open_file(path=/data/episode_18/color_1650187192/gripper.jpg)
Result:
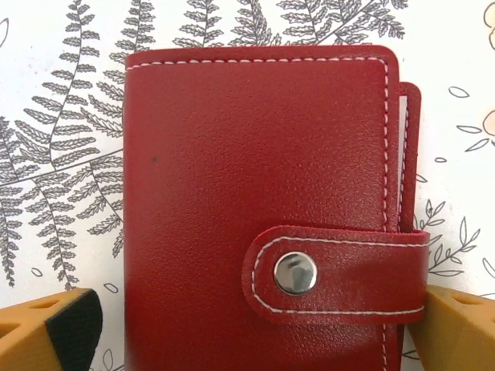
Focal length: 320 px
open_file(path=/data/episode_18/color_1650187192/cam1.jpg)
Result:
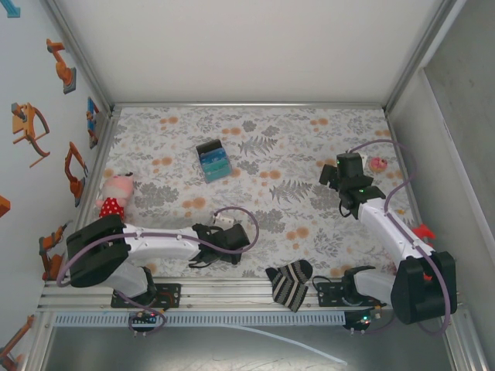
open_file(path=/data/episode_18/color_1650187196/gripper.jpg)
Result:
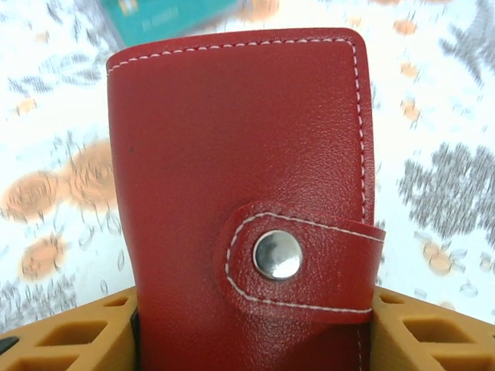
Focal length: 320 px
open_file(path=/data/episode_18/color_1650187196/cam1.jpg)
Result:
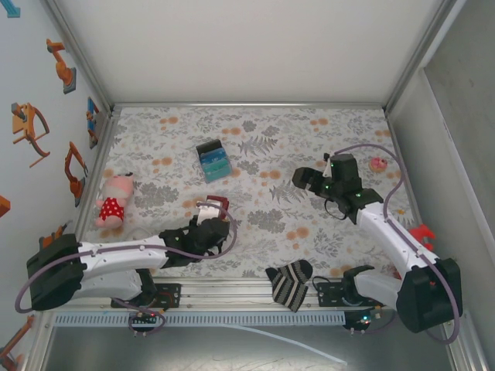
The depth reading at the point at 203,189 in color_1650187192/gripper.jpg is 74 millimeters.
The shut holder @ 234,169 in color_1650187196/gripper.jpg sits 66 millimeters from the camera.
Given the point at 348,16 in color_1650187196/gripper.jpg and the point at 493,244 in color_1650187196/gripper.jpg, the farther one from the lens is the point at 348,16 in color_1650187196/gripper.jpg.
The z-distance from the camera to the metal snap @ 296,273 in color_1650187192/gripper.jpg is 70 millimeters.
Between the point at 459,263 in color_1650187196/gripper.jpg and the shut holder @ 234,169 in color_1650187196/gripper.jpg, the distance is 160 millimeters.
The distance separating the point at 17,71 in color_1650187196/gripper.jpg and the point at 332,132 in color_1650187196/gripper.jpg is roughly 246 millimeters.
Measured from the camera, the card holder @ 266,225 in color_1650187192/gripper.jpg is 73 millimeters away.
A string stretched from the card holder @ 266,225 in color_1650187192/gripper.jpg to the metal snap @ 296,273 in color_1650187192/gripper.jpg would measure 13 millimeters.
